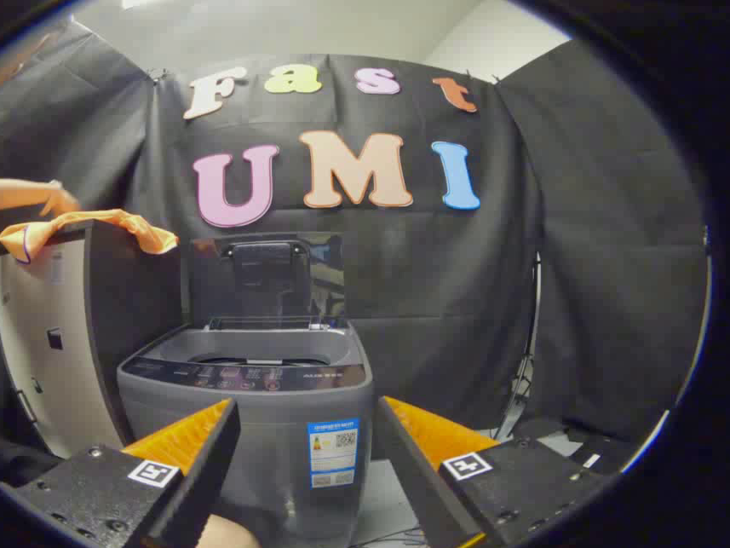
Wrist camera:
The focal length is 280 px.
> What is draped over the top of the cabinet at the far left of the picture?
It is an orange piece of fabric.
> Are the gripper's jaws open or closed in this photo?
The gripper is open, with a wide gap between its jaws.
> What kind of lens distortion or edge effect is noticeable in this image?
Fisheye distortion with dark corners
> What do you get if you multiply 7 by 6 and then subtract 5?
The result is 37.
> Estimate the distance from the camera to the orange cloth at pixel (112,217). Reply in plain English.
Estimated at 0.287 m.
